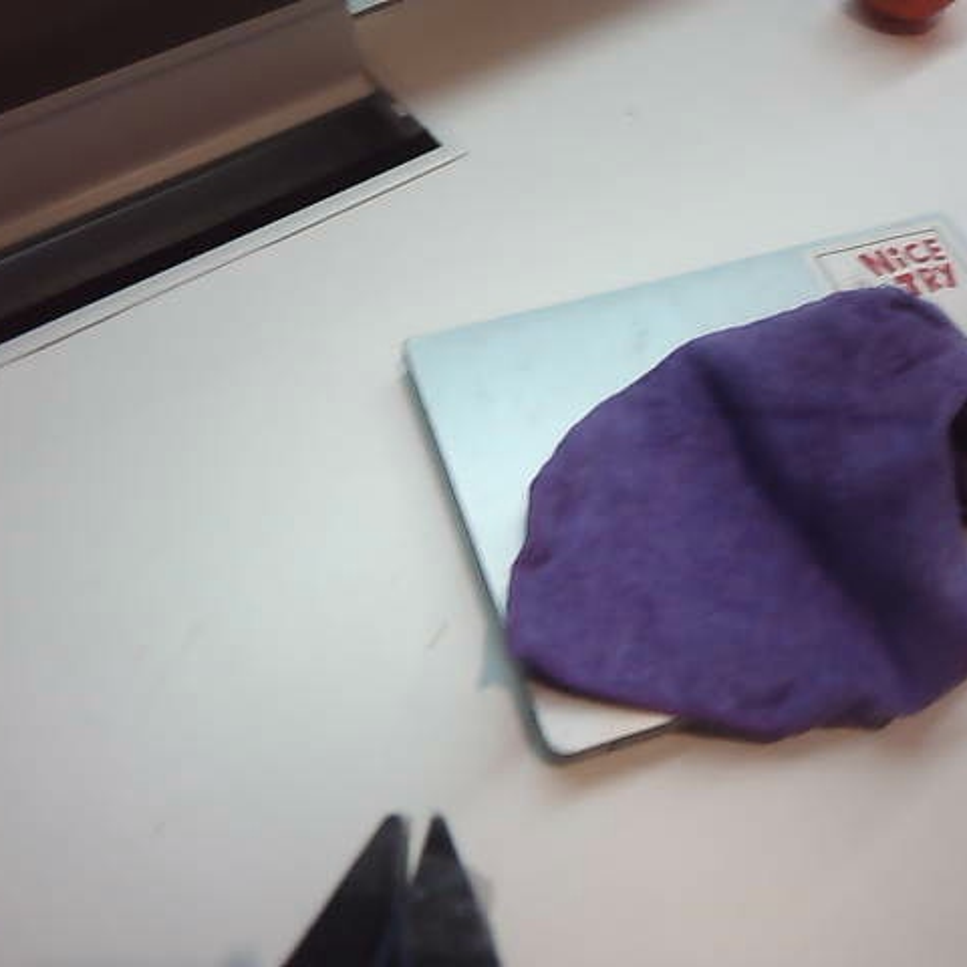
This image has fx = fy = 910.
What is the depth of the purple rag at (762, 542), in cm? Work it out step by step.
Real size ≈ 19.4 cm
Edge pixels: (734, 733), (798, 308)
Apparent size = √((798 − 734)² + (733 − 308)²) = 430 px
Depth = focal length × real size / apparent size = 910 × 19.4 / 430 = 41.1 cm
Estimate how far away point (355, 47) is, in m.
0.607
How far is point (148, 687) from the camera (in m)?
0.397
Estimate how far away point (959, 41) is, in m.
0.647
